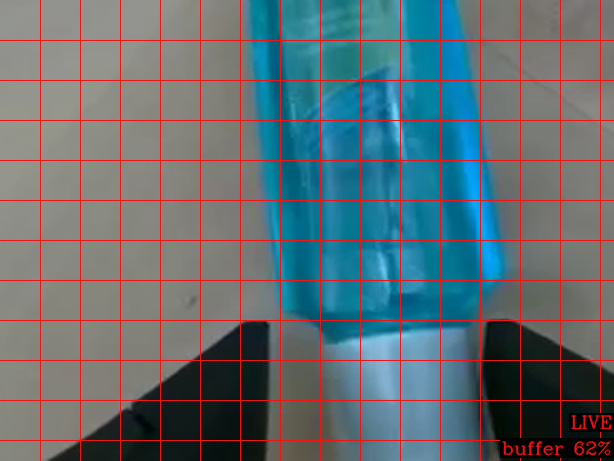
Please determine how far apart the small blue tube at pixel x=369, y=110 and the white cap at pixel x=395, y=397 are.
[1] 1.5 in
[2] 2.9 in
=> [1]
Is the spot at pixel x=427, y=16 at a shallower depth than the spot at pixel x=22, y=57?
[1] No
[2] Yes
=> [2]
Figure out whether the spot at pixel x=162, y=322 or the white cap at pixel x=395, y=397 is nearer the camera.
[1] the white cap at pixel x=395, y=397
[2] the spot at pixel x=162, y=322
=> [1]
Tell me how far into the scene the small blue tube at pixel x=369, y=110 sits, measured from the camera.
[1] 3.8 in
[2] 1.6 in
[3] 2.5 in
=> [1]
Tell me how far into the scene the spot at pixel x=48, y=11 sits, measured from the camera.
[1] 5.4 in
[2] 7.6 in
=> [1]
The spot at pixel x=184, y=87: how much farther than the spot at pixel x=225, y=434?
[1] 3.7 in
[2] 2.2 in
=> [2]
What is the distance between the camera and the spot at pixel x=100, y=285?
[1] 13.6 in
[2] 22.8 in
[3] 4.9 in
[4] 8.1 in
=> [3]
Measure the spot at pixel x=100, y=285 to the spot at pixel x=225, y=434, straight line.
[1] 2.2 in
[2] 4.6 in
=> [1]
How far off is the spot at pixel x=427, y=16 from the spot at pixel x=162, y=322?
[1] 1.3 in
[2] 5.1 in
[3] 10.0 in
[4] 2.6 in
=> [4]
